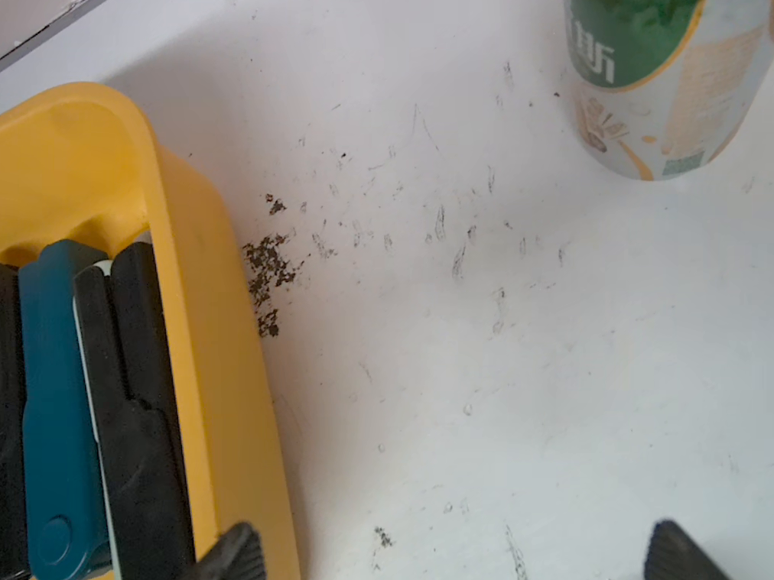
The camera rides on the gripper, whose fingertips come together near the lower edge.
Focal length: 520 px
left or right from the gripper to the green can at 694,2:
Right
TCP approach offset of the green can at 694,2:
6.6 centimeters
